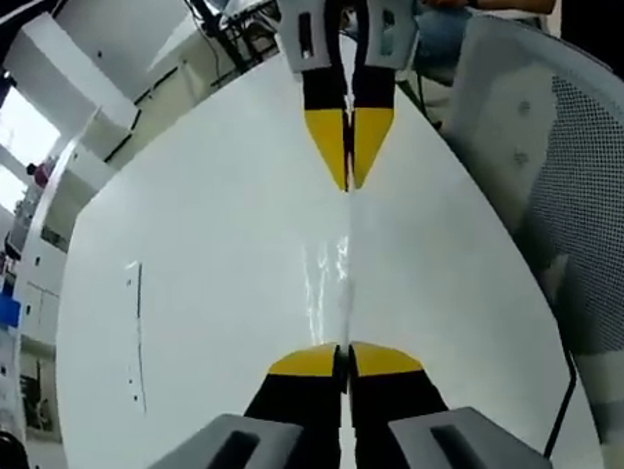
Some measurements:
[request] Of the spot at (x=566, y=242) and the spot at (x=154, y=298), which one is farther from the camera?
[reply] spot at (x=154, y=298)
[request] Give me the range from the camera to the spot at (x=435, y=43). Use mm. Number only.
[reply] 651
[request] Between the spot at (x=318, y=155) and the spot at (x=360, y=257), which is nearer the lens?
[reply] spot at (x=360, y=257)
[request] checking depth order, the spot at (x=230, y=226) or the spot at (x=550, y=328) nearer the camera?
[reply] spot at (x=550, y=328)
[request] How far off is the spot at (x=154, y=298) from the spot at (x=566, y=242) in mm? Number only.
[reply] 585
